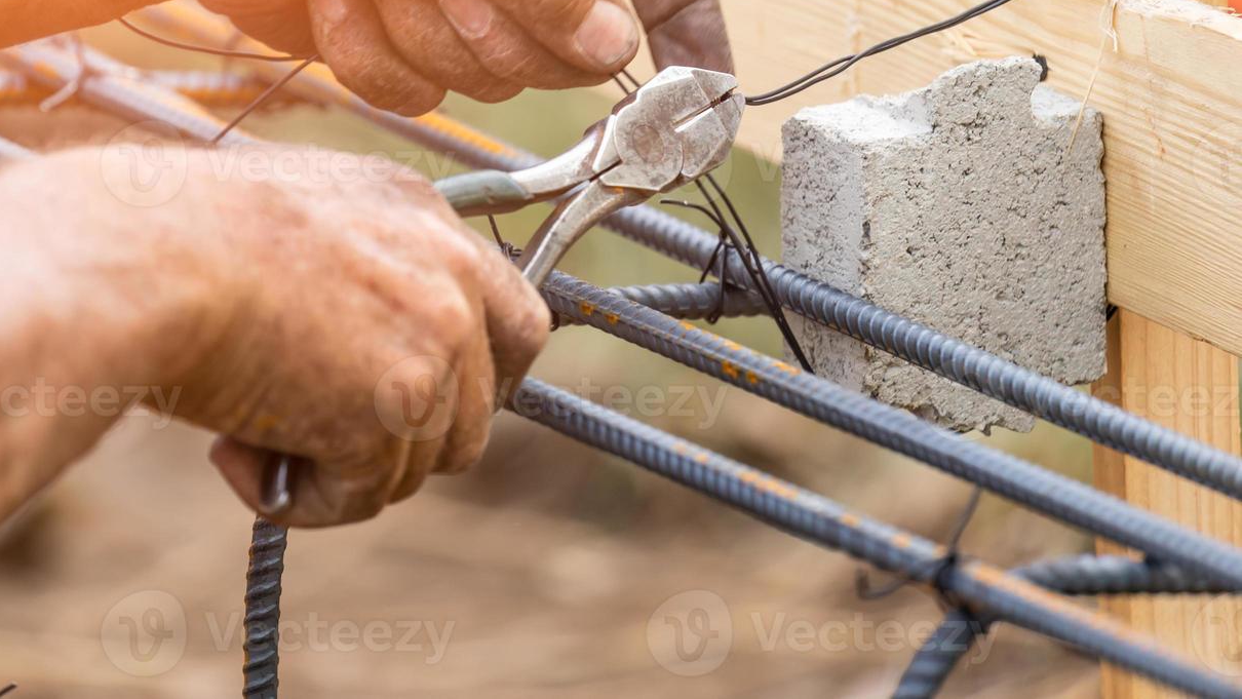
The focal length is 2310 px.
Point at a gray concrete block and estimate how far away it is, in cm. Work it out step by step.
Position in the image: (954, 229)
Endpoints: (860, 99), (1065, 383)
Size in the image = √((1065 − 860)² + (383 − 99)²) = 350 px
Actual size ≈ 11.0 cm
Depth = focal length × actual size ÷ size in the image = 2310 × 11.0 ÷ 350 = 72.6 cm
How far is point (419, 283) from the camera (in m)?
0.594
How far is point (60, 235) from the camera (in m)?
0.554
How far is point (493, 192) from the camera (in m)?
0.666
